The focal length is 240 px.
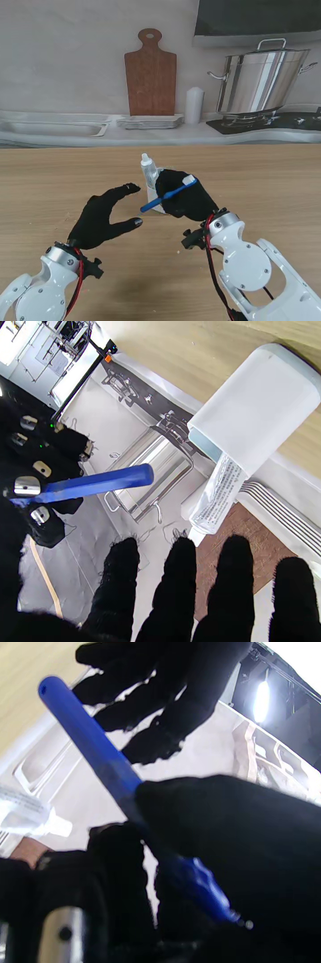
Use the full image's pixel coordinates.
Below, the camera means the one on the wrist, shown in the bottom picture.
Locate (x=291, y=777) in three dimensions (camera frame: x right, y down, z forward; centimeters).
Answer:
(49.5, -9.5, 100.6)

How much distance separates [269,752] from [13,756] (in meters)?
0.91

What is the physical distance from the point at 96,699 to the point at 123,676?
0.089 feet

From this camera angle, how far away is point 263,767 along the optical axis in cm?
93.9

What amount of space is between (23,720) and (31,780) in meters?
0.13

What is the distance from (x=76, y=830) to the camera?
1.800 ft

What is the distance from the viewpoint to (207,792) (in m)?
0.07

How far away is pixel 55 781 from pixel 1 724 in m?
0.17

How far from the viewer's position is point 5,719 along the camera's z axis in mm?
405

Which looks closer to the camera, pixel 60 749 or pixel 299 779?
pixel 60 749

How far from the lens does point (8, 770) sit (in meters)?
0.49

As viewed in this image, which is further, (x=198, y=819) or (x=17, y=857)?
(x=17, y=857)

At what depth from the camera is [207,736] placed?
0.88 metres

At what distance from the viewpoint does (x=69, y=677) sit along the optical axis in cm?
59.9

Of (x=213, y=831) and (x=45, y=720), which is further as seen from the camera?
(x=45, y=720)

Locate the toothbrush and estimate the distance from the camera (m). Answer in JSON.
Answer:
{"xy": [100, 753], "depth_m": 0.112}

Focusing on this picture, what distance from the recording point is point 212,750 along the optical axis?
0.86 m

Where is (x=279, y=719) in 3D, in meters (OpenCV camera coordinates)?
(1.394, -0.990, 3.087)
